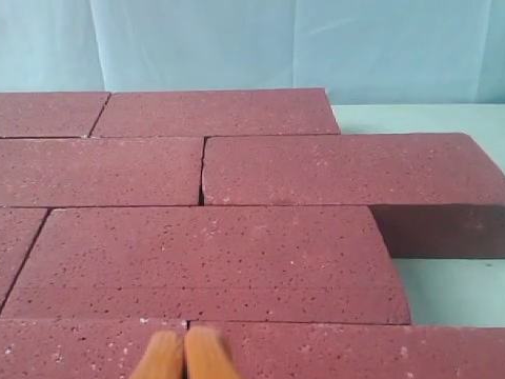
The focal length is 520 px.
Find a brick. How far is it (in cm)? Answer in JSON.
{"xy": [226, 263], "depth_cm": 33.3}
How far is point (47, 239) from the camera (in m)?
0.364
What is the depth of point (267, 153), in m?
0.453
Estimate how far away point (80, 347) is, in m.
0.279
